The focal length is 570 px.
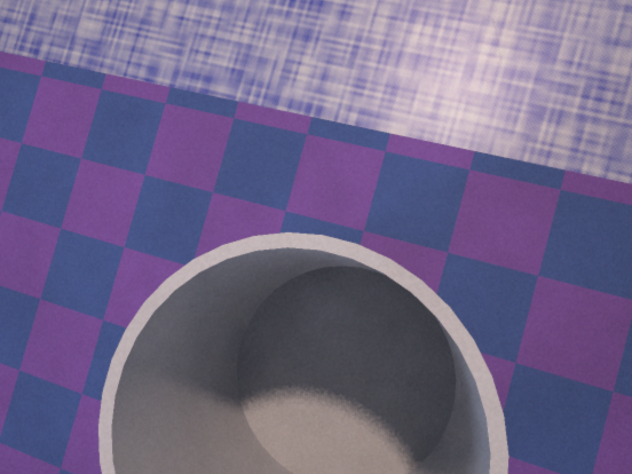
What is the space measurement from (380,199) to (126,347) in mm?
110

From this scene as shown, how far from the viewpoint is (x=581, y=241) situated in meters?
0.188

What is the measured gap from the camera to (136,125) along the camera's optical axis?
0.218m

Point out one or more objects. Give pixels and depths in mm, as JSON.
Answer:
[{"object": "mug", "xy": [299, 387], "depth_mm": 194}]

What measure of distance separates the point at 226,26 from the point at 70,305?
0.124m

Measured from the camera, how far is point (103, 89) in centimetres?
22.2

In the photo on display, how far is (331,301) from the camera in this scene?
0.195 m

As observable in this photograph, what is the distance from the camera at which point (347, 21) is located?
8.20 inches

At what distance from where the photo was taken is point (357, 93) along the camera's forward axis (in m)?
0.205

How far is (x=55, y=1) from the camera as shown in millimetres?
231

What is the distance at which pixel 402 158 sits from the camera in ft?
0.655

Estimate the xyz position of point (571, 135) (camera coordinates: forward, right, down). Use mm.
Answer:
(192, 84, -33)

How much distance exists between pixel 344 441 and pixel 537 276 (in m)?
0.083

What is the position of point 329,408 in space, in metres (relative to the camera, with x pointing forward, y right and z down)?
(0.192, 0.004, 0.058)
